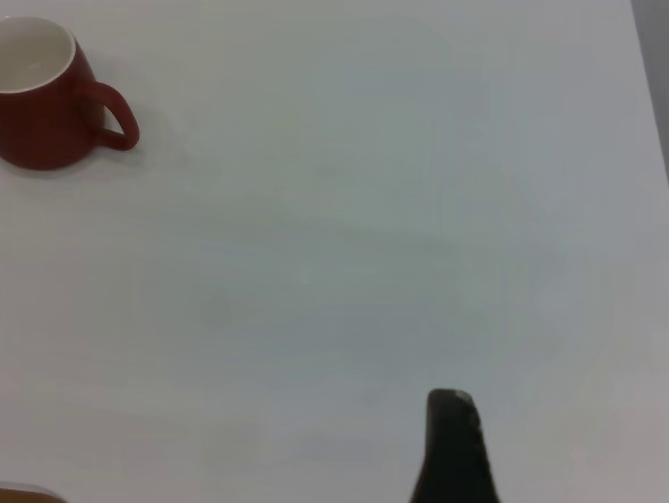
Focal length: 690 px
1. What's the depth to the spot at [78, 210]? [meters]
Roughly 0.540 m.
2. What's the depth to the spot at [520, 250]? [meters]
Roughly 0.551 m.
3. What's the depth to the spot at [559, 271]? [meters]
Roughly 0.544 m.
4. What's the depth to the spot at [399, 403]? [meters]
Roughly 0.480 m.
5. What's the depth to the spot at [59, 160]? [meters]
Roughly 0.543 m.
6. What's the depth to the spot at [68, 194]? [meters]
Roughly 0.547 m.
